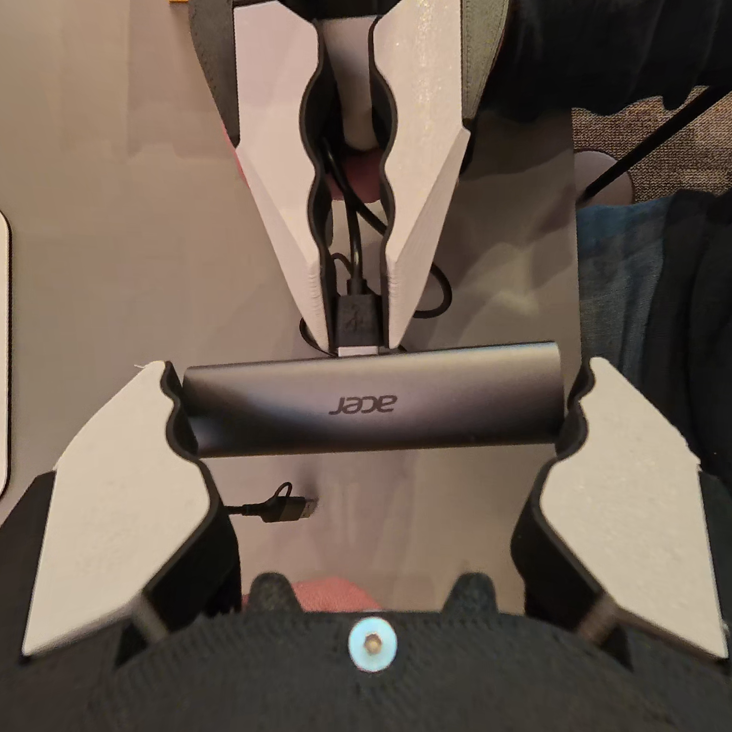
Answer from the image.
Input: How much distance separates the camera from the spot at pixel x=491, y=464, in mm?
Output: around 271 millimetres
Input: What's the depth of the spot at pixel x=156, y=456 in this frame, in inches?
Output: around 3.2 inches
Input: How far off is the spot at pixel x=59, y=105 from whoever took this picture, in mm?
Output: around 300 millimetres
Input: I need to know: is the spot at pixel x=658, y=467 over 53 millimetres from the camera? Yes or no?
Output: yes
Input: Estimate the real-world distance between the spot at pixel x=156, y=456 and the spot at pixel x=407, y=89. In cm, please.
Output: around 11.5 centimetres
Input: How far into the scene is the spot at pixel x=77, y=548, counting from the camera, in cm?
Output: around 6.5 centimetres
